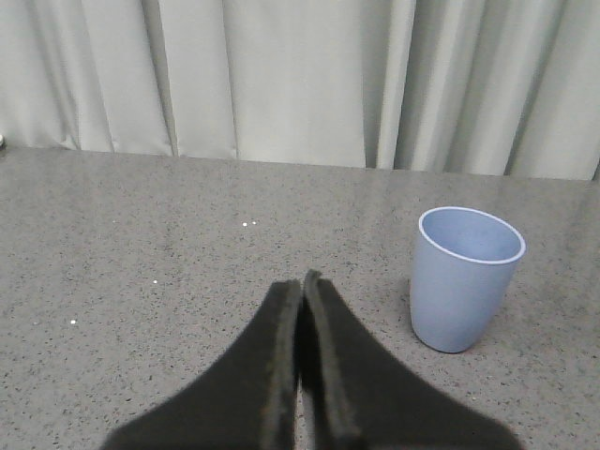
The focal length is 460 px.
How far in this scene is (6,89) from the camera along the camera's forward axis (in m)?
0.646

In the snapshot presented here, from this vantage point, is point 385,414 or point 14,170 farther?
point 14,170

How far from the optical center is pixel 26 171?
62.1 centimetres

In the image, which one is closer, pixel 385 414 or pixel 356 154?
pixel 385 414

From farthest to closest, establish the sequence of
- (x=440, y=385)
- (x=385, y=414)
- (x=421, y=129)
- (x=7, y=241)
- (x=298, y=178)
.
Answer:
1. (x=421, y=129)
2. (x=298, y=178)
3. (x=7, y=241)
4. (x=440, y=385)
5. (x=385, y=414)

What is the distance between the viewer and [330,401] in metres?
0.070

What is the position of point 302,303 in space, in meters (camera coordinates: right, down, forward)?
(0.000, 0.024, 0.111)

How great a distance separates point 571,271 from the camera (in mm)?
503

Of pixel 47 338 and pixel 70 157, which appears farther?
pixel 70 157

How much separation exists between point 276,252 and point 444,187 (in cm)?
29.4

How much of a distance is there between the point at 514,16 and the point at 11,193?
683 millimetres

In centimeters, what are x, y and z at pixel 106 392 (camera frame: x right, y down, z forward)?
(-14.1, 13.7, 33.7)

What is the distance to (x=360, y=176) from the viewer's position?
672mm

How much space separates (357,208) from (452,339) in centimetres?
24.5

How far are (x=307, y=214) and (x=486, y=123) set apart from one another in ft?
1.044

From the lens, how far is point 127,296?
1.392 feet

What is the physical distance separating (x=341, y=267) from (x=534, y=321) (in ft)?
0.613

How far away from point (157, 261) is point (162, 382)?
15.2 centimetres

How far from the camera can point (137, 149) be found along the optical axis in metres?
0.689

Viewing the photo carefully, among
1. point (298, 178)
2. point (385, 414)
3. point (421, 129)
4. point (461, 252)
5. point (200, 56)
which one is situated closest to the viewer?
point (385, 414)

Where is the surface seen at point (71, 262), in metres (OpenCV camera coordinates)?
(-0.229, 0.058, 0.463)

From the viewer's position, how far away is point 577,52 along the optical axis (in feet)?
2.124

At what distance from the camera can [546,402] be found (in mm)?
353
